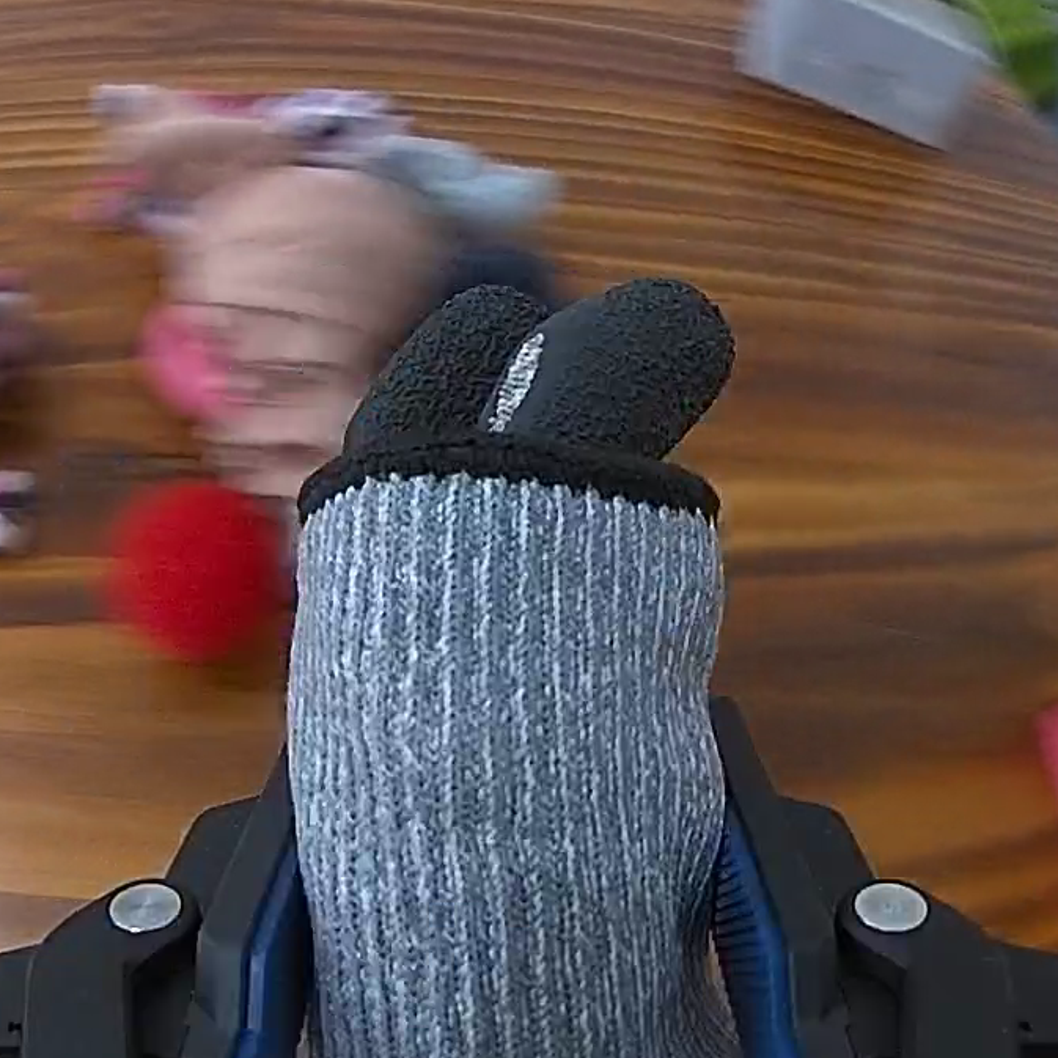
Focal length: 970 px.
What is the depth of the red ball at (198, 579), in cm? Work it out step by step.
Real size ≈ 4.1 cm
Edges: (198, 481), (198, 661)
Size in the image = 661 − 481 = 180 px
Depth = focal length × real size / size in the image = 970 × 4.1 / 180 = 22.1 cm
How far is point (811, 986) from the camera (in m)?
0.069
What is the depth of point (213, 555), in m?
0.208
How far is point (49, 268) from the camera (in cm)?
28.9
